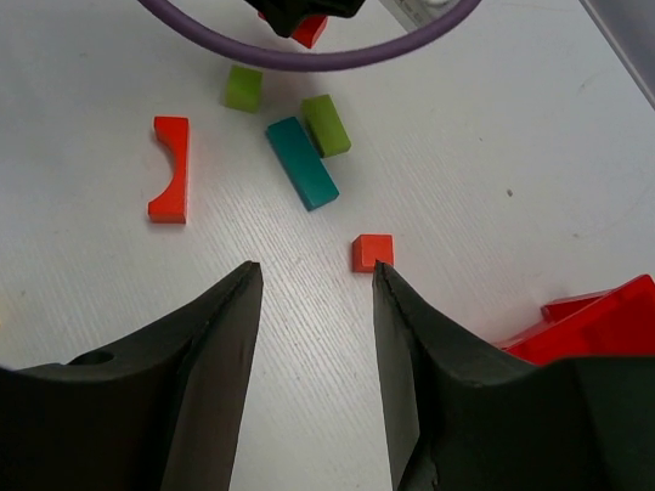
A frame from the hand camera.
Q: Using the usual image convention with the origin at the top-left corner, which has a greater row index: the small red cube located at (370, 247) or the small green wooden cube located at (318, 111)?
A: The small red cube.
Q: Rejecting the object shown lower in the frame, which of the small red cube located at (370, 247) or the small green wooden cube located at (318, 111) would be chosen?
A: The small green wooden cube.
